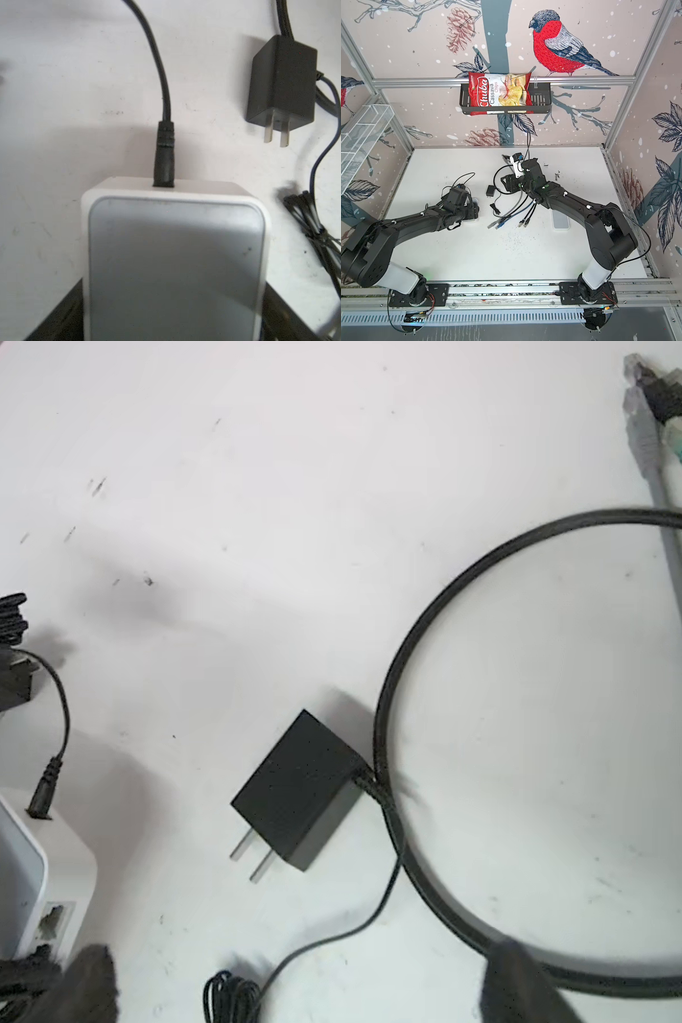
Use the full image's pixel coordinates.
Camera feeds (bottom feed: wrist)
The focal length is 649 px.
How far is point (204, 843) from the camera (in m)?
0.29
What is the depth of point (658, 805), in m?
0.23
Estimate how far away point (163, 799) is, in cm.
30.9
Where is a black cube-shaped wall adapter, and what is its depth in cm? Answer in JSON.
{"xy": [297, 804], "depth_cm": 25.7}
